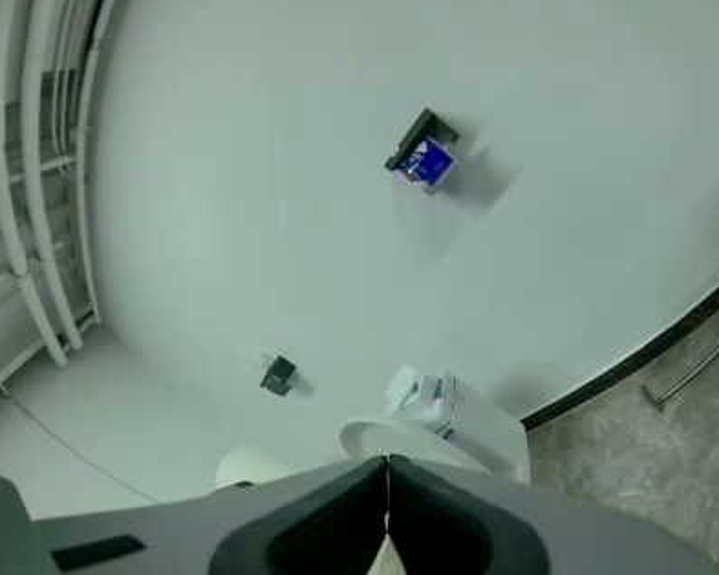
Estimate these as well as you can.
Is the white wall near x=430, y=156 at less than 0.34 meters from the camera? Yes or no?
No.

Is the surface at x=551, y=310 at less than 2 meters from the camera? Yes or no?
Yes.

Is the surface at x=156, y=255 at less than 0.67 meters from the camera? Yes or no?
No.

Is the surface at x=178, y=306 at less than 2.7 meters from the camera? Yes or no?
Yes.

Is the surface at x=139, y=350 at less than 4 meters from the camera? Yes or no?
Yes.

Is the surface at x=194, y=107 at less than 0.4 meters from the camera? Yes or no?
No.

